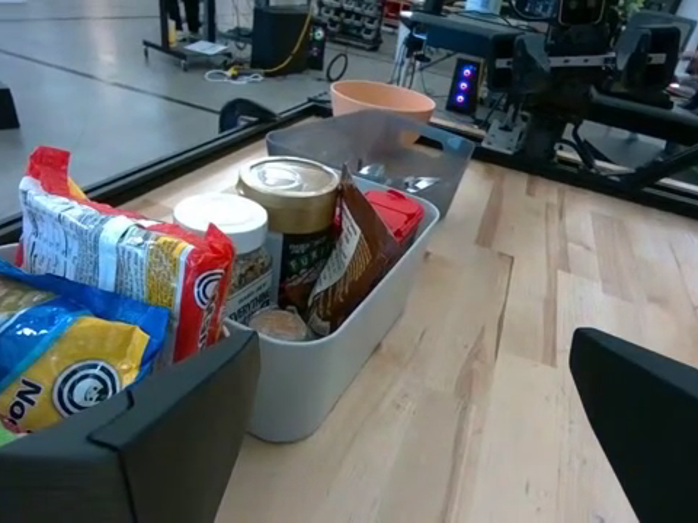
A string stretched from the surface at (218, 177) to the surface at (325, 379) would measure 36.0 centimeters.
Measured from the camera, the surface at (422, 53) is 122.9 centimeters away.
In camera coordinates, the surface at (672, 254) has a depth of 53.0 centimeters.
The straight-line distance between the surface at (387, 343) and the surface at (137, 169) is 31.9 centimeters.
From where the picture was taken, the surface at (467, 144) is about 52.4 centimeters away.
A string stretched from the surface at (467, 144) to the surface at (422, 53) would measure 82.1 centimeters.
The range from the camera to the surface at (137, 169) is 48.3 centimeters.
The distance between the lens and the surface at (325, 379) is 23.4 centimeters.
